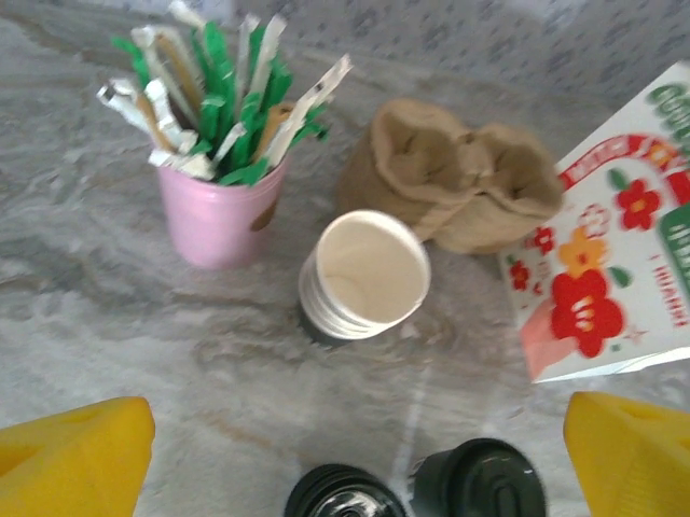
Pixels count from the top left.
Q1. Compute the offset of the black lid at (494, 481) from the fingertips (where they meet when closed) in the camera frame, x forward, y left, z up, in millimeters.
A1. (213, -104, -128)

Q2. Suppose the fingertips of the gripper sit at the origin. Along the camera axes, x forward, y left, z up, where is the brown cardboard cup carrier, in millimeters?
A2. (290, -108, 97)

